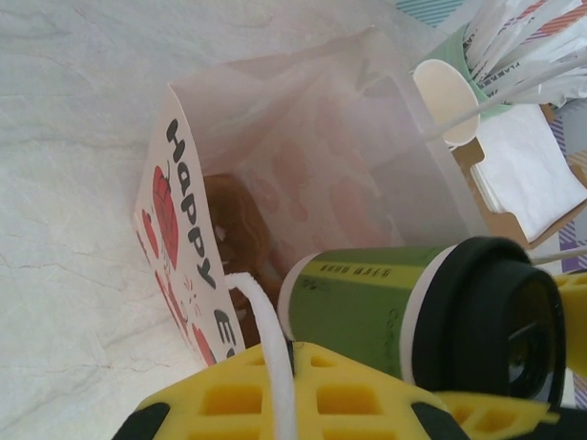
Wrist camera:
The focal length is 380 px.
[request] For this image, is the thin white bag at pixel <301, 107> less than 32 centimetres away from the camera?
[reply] yes
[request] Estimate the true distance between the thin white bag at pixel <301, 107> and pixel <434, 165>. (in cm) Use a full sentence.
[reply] Pixel <434, 165> lies at a distance from the thin white bag at pixel <301, 107> of about 10.0 centimetres.
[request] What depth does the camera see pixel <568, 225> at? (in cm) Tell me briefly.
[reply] Measured from the camera, pixel <568, 225> is 72.2 centimetres away.
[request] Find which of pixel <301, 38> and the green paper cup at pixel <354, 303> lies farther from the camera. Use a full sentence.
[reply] Of the two, pixel <301, 38> and the green paper cup at pixel <354, 303>, the farther is pixel <301, 38>.
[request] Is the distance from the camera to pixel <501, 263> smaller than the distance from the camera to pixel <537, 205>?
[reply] yes
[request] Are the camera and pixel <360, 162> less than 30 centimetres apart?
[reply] yes
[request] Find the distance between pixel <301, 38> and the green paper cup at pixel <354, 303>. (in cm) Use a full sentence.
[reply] As the crow flies, pixel <301, 38> to the green paper cup at pixel <354, 303> is 43.9 centimetres.
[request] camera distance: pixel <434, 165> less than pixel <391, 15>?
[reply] yes
